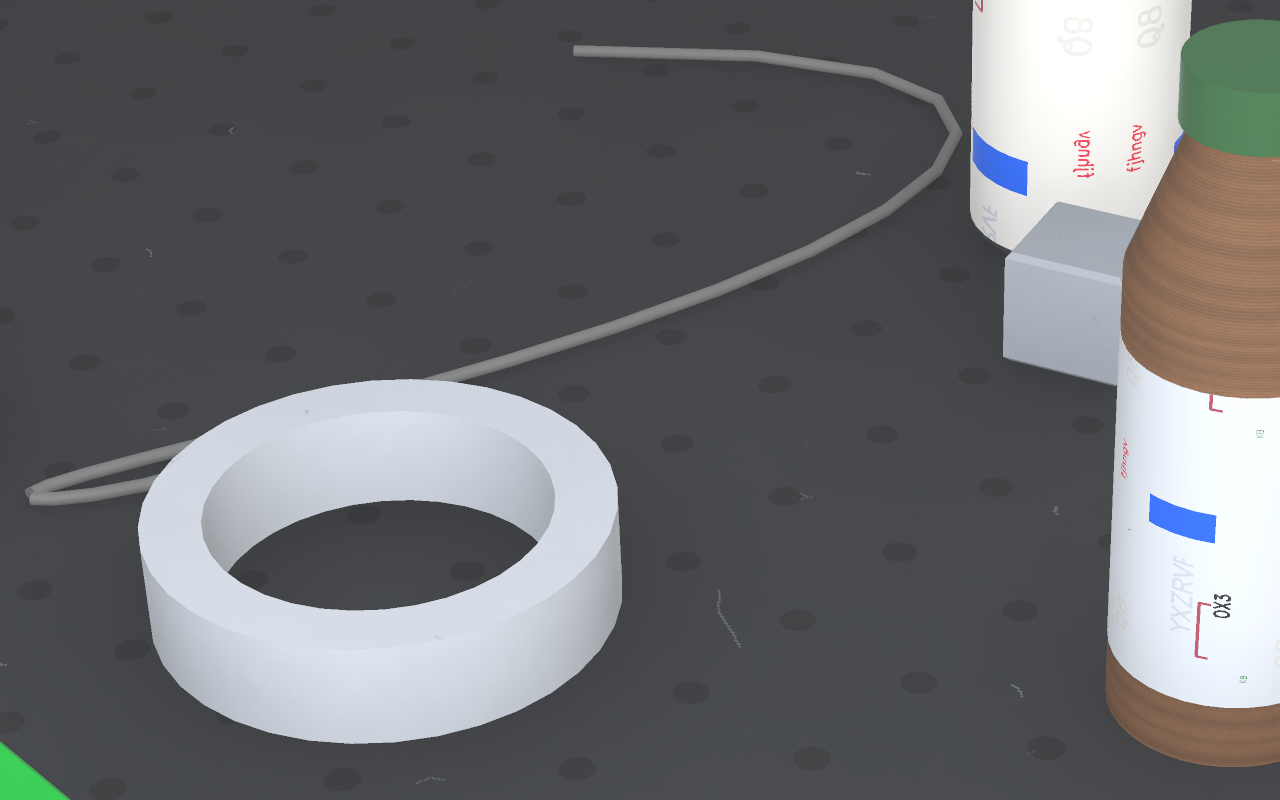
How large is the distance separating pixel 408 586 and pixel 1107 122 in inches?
8.29

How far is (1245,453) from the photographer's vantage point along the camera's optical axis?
2.148 ft

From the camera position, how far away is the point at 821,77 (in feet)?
3.140

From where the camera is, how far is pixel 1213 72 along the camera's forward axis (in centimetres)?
63.2

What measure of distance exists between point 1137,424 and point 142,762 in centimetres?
21.4

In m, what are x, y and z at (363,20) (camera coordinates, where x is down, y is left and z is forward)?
(-0.109, 0.080, 0.998)

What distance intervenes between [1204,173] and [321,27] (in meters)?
0.412

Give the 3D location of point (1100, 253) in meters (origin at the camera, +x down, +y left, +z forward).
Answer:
(-0.034, -0.108, 0.811)

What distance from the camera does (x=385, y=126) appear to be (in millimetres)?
942

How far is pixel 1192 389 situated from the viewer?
65.2 centimetres

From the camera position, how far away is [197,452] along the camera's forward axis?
30.07 inches

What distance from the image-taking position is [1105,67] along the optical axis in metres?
0.828

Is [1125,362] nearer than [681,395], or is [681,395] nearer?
[1125,362]

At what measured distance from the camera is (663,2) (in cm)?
100.1

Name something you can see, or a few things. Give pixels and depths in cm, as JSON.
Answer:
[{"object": "cube", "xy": [1068, 293], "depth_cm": 80.9}]

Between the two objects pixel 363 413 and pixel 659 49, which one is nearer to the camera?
pixel 363 413

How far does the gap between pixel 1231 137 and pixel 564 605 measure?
6.93 inches

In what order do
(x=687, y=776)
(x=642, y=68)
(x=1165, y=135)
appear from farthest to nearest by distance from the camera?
1. (x=642, y=68)
2. (x=1165, y=135)
3. (x=687, y=776)
